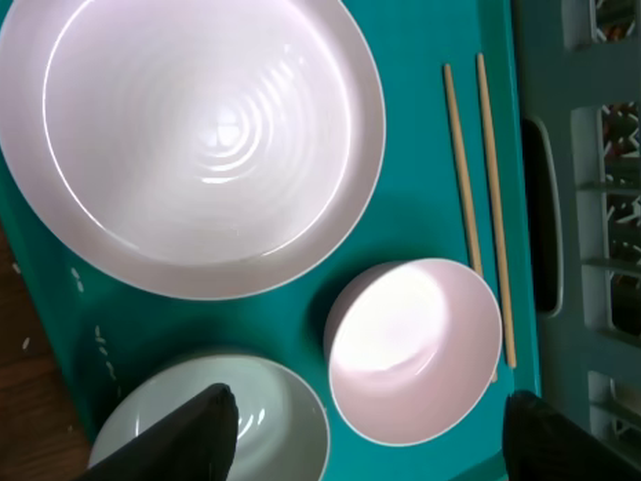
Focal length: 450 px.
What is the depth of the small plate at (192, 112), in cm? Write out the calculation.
Actual size ≈ 18.2 cm
Edges: (3, 149), (382, 149)
Apparent size = 382 - 3 = 379 px
Depth = focal length × actual size / apparent size = 450 × 18.2 / 379 = 21.6 cm
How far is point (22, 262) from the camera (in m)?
0.212
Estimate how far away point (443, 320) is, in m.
0.315
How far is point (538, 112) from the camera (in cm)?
29.9
